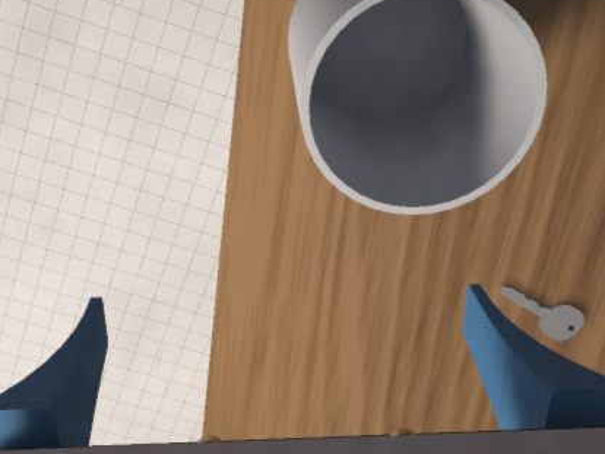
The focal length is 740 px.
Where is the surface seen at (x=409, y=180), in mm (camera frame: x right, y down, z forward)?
(42, -18, 291)

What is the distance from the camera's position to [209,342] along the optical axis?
1.359ft

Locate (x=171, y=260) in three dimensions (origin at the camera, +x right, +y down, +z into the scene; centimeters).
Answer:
(-6.9, 1.8, 38.9)

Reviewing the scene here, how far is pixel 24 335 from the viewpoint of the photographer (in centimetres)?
40.5

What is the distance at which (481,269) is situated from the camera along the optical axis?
400mm

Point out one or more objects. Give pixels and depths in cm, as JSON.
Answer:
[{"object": "key", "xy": [550, 316], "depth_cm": 41.2}, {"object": "mug", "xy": [408, 73], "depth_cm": 34.3}]

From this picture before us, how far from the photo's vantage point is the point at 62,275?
389 mm

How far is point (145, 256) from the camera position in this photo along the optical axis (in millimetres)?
386

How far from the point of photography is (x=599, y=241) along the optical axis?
1.299 feet

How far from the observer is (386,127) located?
13.52 inches

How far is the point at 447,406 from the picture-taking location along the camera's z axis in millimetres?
442
